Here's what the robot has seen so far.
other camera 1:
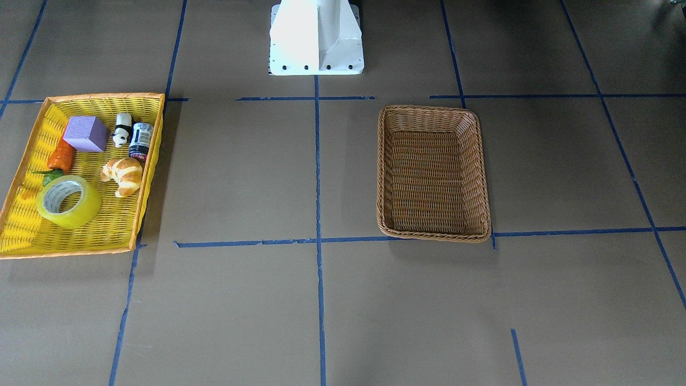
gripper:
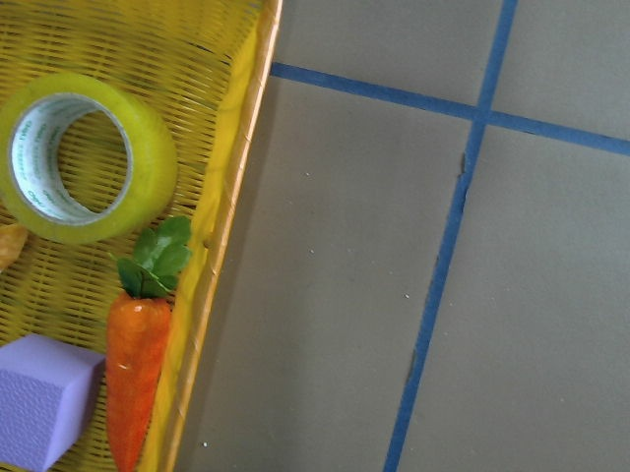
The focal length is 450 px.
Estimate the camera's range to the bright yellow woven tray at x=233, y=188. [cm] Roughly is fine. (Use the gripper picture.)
28
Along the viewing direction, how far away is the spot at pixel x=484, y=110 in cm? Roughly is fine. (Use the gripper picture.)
33
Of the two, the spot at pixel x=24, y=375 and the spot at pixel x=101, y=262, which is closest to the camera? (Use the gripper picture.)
spot at pixel x=24, y=375
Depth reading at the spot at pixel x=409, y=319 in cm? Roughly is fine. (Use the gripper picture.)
34
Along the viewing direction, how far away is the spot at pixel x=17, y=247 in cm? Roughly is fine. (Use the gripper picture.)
33
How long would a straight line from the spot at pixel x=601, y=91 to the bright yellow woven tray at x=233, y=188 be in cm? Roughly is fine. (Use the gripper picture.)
27
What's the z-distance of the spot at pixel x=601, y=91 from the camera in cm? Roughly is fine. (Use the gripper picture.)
32
